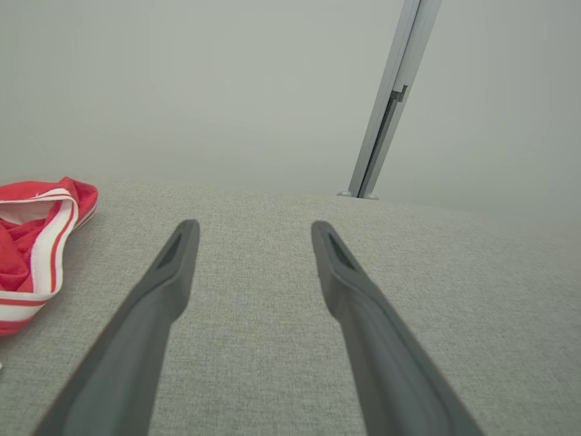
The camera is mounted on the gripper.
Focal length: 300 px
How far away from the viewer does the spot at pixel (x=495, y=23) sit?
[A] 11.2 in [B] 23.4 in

B

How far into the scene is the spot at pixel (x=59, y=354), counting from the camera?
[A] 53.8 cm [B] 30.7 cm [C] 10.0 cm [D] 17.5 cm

D

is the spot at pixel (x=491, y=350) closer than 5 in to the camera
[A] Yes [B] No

B

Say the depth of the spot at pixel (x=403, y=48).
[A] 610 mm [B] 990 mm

A

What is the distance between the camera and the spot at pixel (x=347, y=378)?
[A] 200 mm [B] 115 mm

A

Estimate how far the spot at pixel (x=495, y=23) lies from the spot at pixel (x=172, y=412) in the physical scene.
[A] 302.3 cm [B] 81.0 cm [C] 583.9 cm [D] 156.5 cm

B

